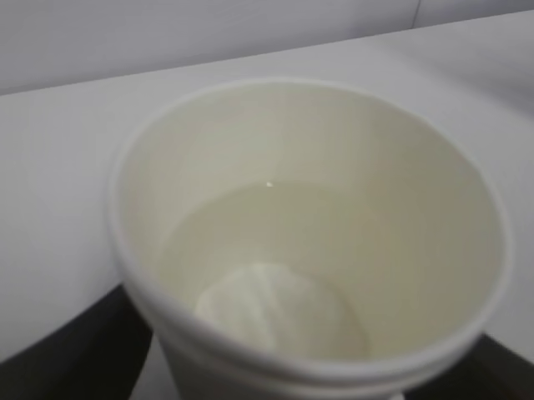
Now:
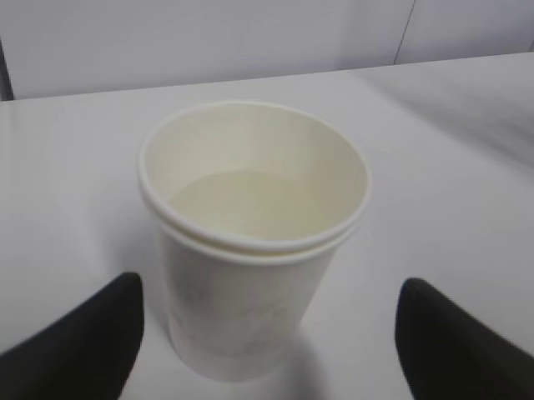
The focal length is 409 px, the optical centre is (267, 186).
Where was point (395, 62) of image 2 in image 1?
[413, 25]
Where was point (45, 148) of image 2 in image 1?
[11, 159]
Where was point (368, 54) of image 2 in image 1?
[384, 19]
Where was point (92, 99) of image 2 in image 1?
[68, 93]
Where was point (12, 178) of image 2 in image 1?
out of view
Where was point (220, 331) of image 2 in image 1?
out of view
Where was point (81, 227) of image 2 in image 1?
[57, 262]
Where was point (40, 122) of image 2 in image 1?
[5, 125]
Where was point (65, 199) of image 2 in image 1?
[36, 224]
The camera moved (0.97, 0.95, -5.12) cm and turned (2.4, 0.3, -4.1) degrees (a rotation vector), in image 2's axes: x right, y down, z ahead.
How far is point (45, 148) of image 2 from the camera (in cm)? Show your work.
Same point in image 1: (11, 159)
Lens distortion: small
Without the rotation = (11, 159) rotated by (-2.4, -0.3, 4.1) degrees = (11, 158)
Shift in x = 11 - 45 = -34 px
Pixels from centre = 11 - 267 = -256 px
Depth = (focal length * move right - pixels from centre * move ahead) / shift = (409 * 0.97 - (-256) * (-5.12)) / (-34) = (396.73 - 1310.72) / (-34) = -913.99 / (-34) = 26.9 cm
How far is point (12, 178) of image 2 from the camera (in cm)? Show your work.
Same point in image 1: out of view, so can't triangulate
Estimated depth ≈ 23.6 cm
